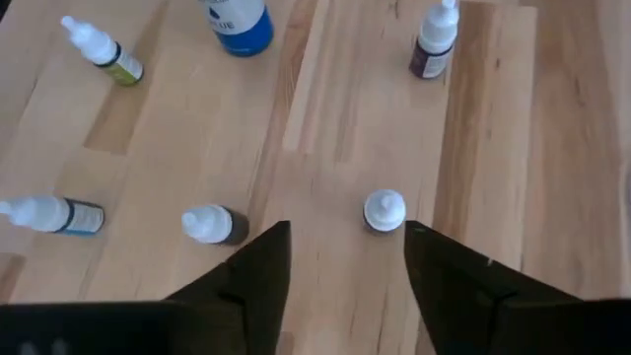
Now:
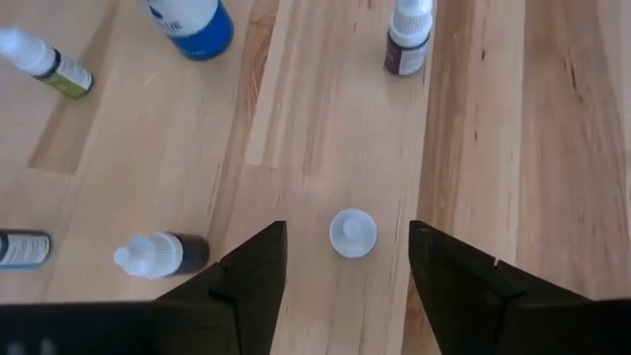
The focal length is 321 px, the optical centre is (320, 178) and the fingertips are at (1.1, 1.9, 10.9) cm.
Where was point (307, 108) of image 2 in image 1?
[339, 104]
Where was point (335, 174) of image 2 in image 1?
[364, 161]
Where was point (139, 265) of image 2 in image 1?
[202, 229]
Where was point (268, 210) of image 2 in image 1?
[303, 191]
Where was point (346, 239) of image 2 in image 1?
[381, 210]
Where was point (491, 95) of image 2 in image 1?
[504, 98]
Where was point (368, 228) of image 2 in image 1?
[400, 204]
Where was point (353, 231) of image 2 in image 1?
[389, 203]
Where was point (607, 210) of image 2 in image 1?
[604, 203]
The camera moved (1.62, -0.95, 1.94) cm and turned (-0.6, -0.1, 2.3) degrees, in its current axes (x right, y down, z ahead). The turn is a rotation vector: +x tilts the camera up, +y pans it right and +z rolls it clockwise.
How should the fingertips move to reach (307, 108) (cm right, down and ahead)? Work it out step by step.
Same point in image 1: (339, 104)
Lens distortion: small
Corrected for the turn = (339, 104) rotated by (0.6, 0.1, -2.3) degrees = (337, 100)
Parallax in x = 337 - 307 = 30 px
Pixels from centre = 337 - 320 = 17 px
Depth = (focal length * move right - pixels from centre * move ahead) / parallax = (321 * 1.62 - 17 * 1.94) / 30 = (520.02 - 32.98) / 30 = 487.04 / 30 = 16.2 cm
Right of the camera = (x - centre x) * depth / focal length = (307 - 320) * 16.2 / 321 = -0.7 cm
Down from the camera = (y - centre y) * depth / focal length = (108 - 178) * 16.2 / 321 = -3.5 cm
From the fingertips = (right, down, depth) - fingertips = (-0.7, -3.5, 16.2) - (1.1, 1.9, 10.9) = (-1.8, -5.4, 5.3) cm
Between the fingers? no
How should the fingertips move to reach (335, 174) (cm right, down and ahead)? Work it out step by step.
Same point in image 1: (364, 161)
Lens distortion: small
Corrected for the turn = (364, 161) rotated by (0.6, 0.1, -2.3) degrees = (364, 156)
Parallax in x = 364 - 335 = 29 px
Pixels from centre = 364 - 320 = 44 px
Depth = (focal length * move right - pixels from centre * move ahead) / parallax = (321 * 1.62 - 44 * 1.94) / 29 = (520.02 - 85.36) / 29 = 434.66 / 29 = 15.0 cm
Right of the camera = (x - centre x) * depth / focal length = (335 - 320) * 15.0 / 321 = 0.7 cm
Down from the camera = (y - centre y) * depth / focal length = (174 - 178) * 15.0 / 321 = -0.2 cm
From the fingertips = (right, down, depth) - fingertips = (0.7, -0.2, 15.0) - (1.1, 1.9, 10.9) = (-0.4, -2.1, 4.1) cm
Between the fingers? no
